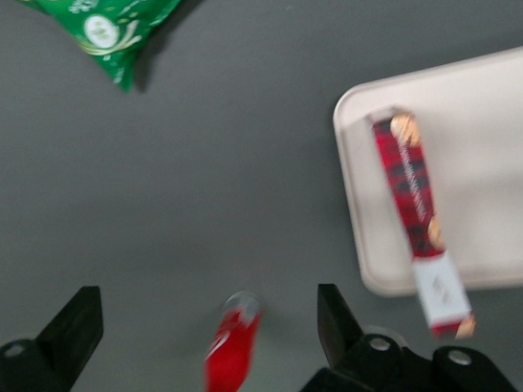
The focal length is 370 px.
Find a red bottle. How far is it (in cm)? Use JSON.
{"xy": [231, 354], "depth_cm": 41.9}
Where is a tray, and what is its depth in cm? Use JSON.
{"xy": [490, 124], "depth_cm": 39.1}
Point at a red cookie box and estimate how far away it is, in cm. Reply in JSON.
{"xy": [418, 210], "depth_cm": 36.2}
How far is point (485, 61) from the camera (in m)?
0.378
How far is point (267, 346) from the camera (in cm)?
52.7
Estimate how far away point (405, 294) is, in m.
0.461
